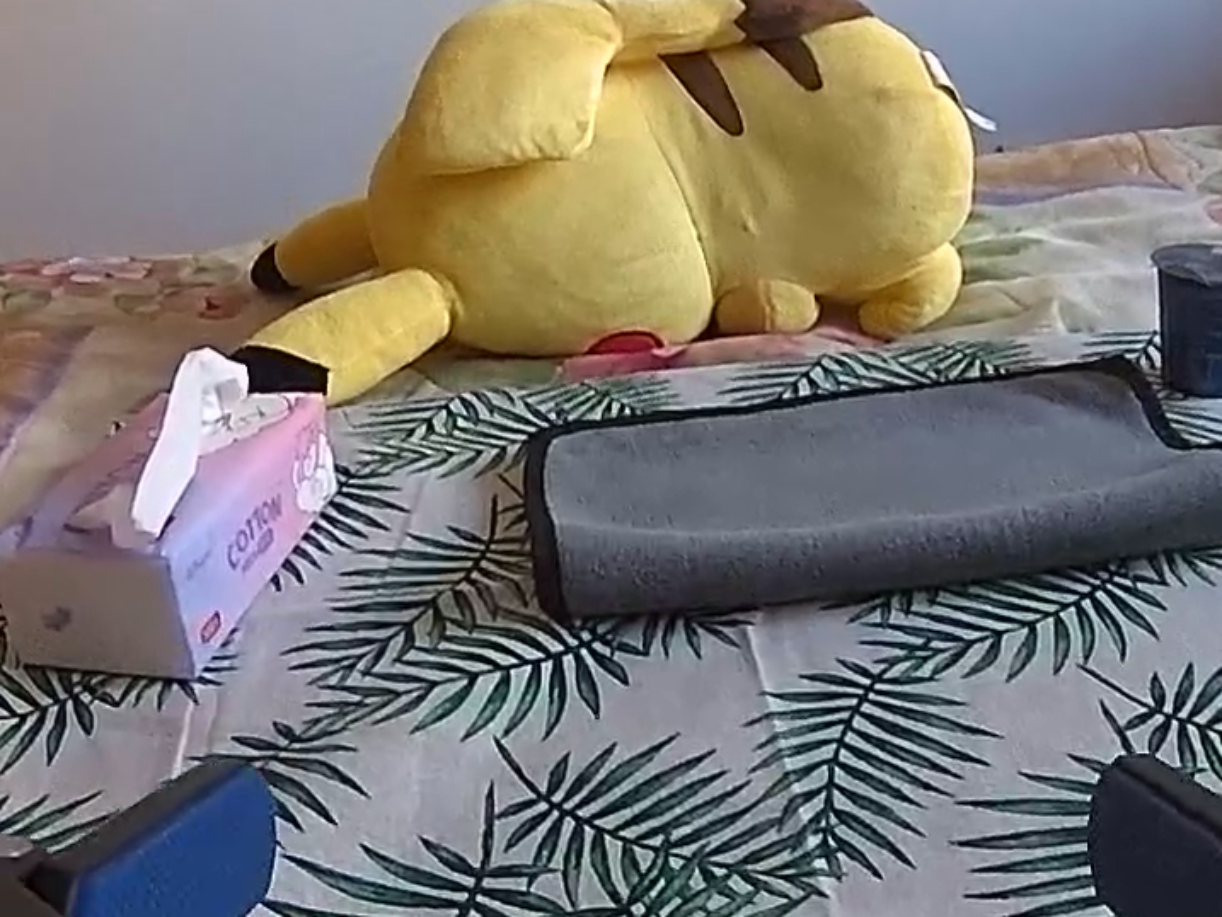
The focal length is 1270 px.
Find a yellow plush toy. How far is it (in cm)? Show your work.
Location: (680, 190)
Endpoints: (368, 180), (973, 164)
Span in the image = √((973 − 368)² + (180 − 164)²) = 605 px
Actual span ≈ 37.8 cm
Distance from the camera = focal length × actual span / span in the image = 1270 × 37.8 / 605 = 79.3 cm
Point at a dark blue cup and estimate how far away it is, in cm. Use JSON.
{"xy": [1209, 309], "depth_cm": 59.5}
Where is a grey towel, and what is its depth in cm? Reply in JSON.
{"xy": [876, 496], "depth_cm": 51.2}
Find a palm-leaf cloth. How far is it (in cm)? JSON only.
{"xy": [817, 829], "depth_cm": 35.7}
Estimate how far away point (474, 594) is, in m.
0.49
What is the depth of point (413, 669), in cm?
43.9
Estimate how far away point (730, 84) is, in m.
0.77
